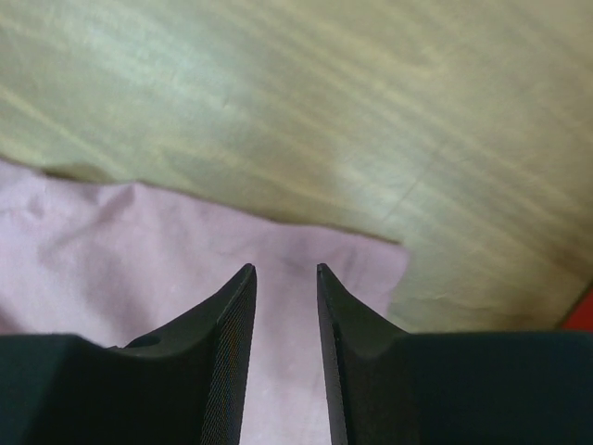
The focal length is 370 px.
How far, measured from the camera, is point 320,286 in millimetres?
124

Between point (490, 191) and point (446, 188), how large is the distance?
22 mm

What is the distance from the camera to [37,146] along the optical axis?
16.8 centimetres

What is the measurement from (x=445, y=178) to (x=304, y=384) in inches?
5.09

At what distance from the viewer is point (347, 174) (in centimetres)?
17.2

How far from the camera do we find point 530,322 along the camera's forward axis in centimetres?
18.9

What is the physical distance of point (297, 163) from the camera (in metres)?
0.171

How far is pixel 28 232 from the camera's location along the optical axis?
0.576 feet

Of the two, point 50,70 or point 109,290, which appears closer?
point 50,70

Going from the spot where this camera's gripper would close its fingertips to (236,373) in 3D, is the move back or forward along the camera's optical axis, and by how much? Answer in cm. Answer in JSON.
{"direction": "back", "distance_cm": 4.6}

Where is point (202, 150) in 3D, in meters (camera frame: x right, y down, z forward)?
(-0.045, -0.034, 0.169)

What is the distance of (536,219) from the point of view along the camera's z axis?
17.6cm

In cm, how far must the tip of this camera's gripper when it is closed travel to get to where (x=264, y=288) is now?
3.7

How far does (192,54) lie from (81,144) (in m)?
0.067

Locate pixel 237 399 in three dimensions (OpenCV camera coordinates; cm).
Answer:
(-1.8, 5.0, 10.4)

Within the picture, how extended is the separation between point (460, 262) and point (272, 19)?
144 millimetres

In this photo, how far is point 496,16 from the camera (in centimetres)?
15.5

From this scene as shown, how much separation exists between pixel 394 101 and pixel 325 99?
31 mm

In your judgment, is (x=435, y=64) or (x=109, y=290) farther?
(x=109, y=290)

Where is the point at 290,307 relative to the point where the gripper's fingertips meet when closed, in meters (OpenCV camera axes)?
(0.002, 0.022, 0.036)

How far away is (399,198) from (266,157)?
0.218 ft

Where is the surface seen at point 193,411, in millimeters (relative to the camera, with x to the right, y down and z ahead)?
(-19, 33, 64)

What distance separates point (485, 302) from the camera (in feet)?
0.613

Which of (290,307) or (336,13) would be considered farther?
(290,307)

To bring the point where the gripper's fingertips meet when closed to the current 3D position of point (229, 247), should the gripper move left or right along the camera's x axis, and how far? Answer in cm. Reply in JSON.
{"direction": "left", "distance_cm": 2.8}
